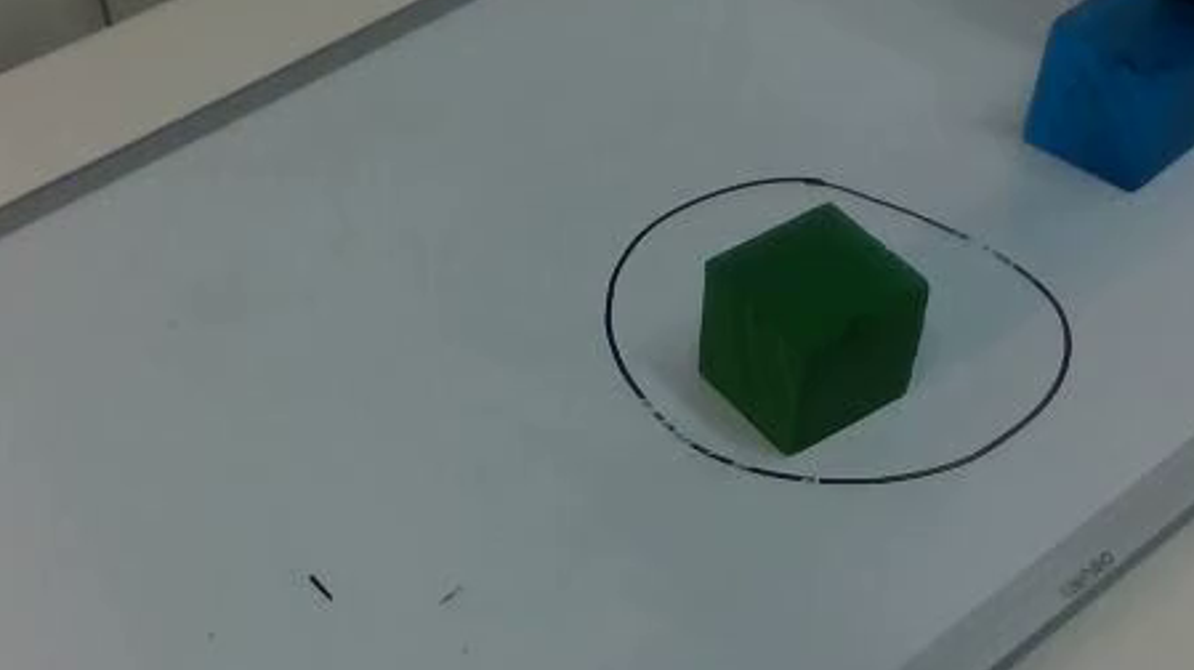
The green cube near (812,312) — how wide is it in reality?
2.9 in
